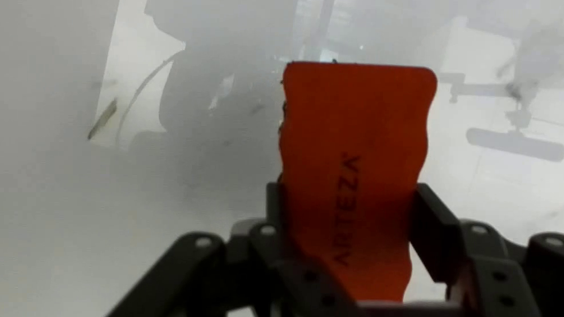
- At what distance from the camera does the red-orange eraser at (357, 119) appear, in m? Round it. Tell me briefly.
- Depth: 0.15 meters.
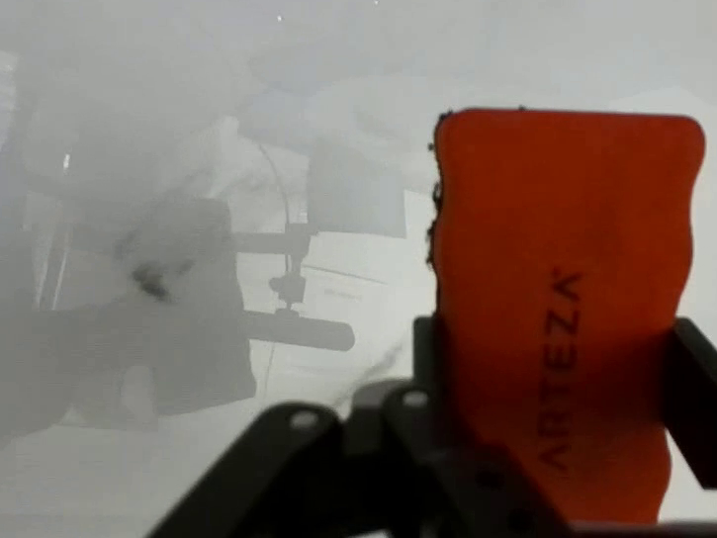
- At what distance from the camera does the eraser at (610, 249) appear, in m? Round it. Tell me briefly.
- Depth: 0.15 meters.
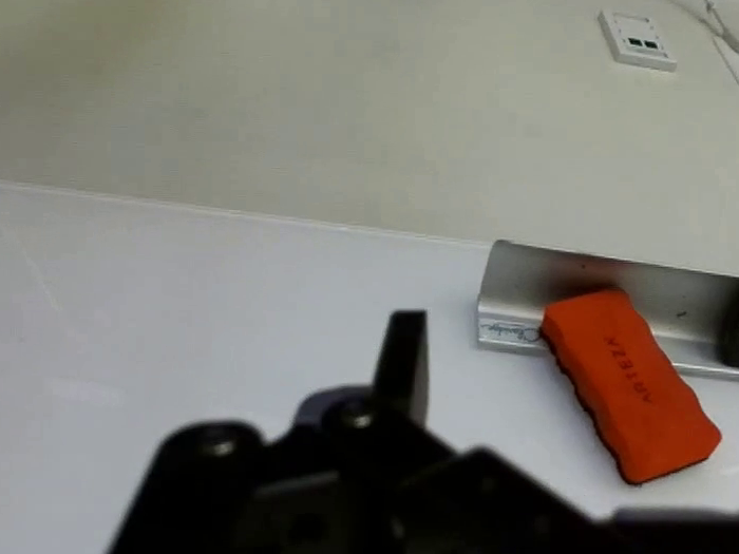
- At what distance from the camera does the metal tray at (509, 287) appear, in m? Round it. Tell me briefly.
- Depth: 0.46 meters.
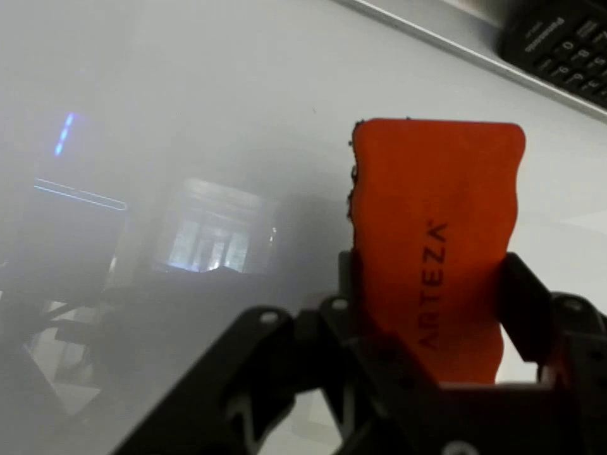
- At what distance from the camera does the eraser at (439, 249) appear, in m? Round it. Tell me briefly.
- Depth: 0.15 meters.
